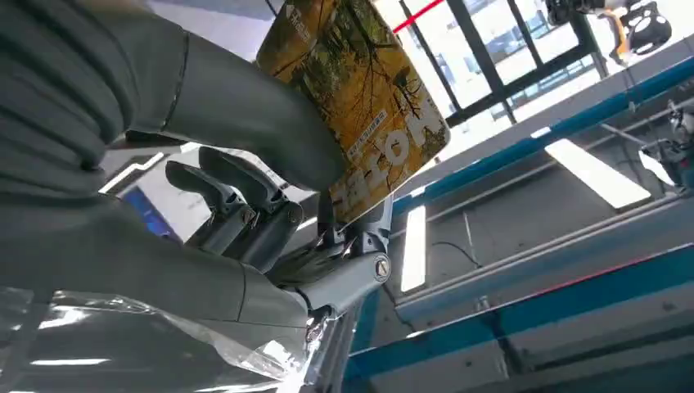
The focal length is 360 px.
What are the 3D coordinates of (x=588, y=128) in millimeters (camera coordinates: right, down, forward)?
(2342, -681, 3405)

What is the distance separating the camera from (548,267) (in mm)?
2108

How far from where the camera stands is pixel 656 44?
161.1 cm

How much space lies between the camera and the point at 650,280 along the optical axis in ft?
5.626

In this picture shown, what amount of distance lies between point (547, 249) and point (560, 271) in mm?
160

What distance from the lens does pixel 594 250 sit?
1966 millimetres

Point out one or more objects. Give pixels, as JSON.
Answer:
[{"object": "card", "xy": [361, 107]}]

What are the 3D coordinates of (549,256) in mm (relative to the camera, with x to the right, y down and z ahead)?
(1184, 338, 2063)

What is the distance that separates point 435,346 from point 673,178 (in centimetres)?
157.0

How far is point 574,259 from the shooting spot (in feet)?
6.685

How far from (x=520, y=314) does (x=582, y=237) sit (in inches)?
21.92

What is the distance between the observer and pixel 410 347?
2345 mm

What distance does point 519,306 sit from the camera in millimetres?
2009

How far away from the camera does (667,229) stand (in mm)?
1802

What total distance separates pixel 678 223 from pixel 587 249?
41.4 centimetres
